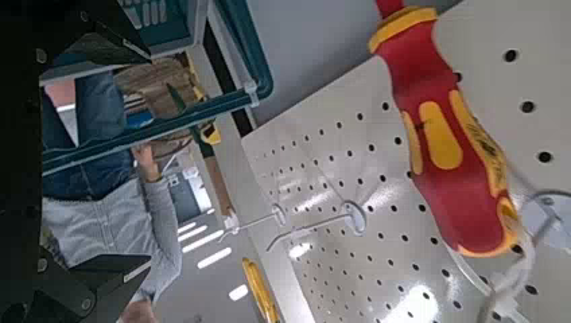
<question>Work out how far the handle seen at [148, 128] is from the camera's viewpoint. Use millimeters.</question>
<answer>Its depth is about 193 millimeters.</answer>
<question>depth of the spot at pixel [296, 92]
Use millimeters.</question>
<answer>It's 363 millimeters away.</answer>
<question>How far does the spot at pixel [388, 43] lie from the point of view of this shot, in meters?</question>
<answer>The camera is 0.110 meters from the spot at pixel [388, 43].</answer>
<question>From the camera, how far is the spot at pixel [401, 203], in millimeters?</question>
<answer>Approximately 249 millimeters.</answer>
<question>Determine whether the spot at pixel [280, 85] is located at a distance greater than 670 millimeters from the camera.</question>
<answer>no</answer>
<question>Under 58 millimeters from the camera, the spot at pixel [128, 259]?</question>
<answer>no</answer>
